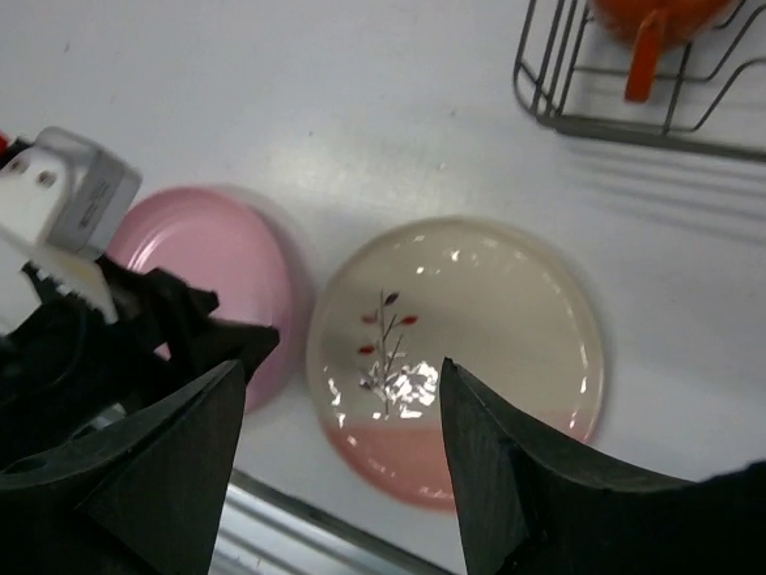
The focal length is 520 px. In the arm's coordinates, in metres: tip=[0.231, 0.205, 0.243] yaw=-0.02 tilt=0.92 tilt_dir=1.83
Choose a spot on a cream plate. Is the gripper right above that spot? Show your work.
Cream plate: at (477, 328)
Spot straight below the gripper: (466, 336)
Gap right in the image ≈ 0.009 m
Gap up in the image ≈ 0.005 m
Image right, in the arm's axes = (cos(yaw), sin(yaw)) = (cos(-0.02), sin(-0.02)) = (1.000, -0.020)
Image up, in the arm's axes = (-sin(yaw), cos(yaw)) = (0.020, 1.000)
Move = gap right × image right + gap up × image up = 0.009 × (1.000, -0.020) + 0.005 × (0.020, 1.000) = (0.009, 0.005) m
Target = tip + move = (0.231, 0.205) + (0.009, 0.005) = (0.240, 0.210) m
Distance to move = √(0.009² + 0.005²) = 0.010 m
Lined up (within 0.02 m)? 0.010 < 0.02, so yes
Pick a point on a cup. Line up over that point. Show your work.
Cup: at (649, 39)
Spot straight below the gripper: (466, 336)
Gap right in the image ≈ 0.107 m
Gap up in the image ≈ 0.161 m
Image right, in the arm's axes = (cos(yaw), sin(yaw)) = (cos(-0.02), sin(-0.02)) = (1.000, -0.020)
Image up, in the arm's axes = (-sin(yaw), cos(yaw)) = (0.020, 1.000)
Move = gap right × image right + gap up × image up = 0.107 × (1.000, -0.020) + 0.161 × (0.020, 1.000) = (0.110, 0.159) m
Target = tip + move = (0.231, 0.205) + (0.110, 0.159) = (0.341, 0.364) m
Distance to move = √(0.110² + 0.159²) = 0.193 m
Lined up already (within 0.02 m)? 0.193 ≥ 0.02, so no
